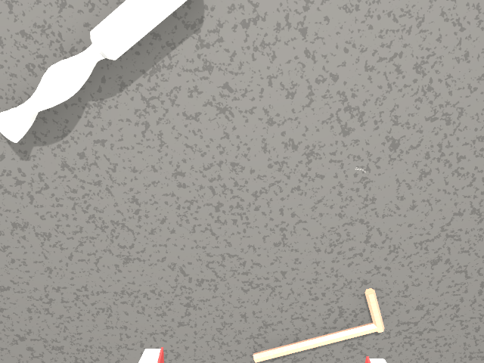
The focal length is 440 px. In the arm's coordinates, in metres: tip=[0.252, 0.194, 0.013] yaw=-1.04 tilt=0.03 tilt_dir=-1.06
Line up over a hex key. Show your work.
Hex key: pixel (332, 336)
Going straight down, the gripper lands at: (254, 240)
Error right in the image ≈ 0.044 m
Error up in the image ≈ -0.056 m
Image right, in the arm's axes = (cos(yaw), sin(yaw)) = (cos(-1.04), sin(-1.04)) = (0.506, -0.862)
Image up, in the arm's axes = (-sin(yaw), cos(yaw)) = (0.862, 0.506)
Move = error right · image right + error up · image up = 0.044 · (0.506, -0.862) + (-0.056) · (0.862, 0.506) = (-0.026, -0.066) m
Target = tip + move = (0.252, 0.194) + (-0.026, -0.066) = (0.226, 0.128) m
Length of the move = √((-0.026)² + (-0.066)²) = 0.071 m
Already lined up (within 0.02 m)? 0.071 ≥ 0.02, so no
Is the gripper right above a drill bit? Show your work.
Drill bit: pixel (83, 64)
Going straight down, the gripper lands at: (254, 240)
Error right in the image ≈ -0.065 m
Error up in the image ≈ 0.080 m
Image right, in the arm's axes = (cos(yaw), sin(yaw)) = (cos(-1.04), sin(-1.04)) = (0.506, -0.862)
Image up, in the arm's axes = (-sin(yaw), cos(yaw)) = (0.862, 0.506)
Move = error right · image right + error up · image up = -0.065 · (0.506, -0.862) + 0.080 · (0.862, 0.506) = (0.036, 0.097) m
Target = tip + move = (0.252, 0.194) + (0.036, 0.097) = (0.288, 0.291) m
Length of the move = √(0.036² + 0.097²) = 0.103 m
Lined up (within 0.02 m)? 0.103 ≥ 0.02, so no
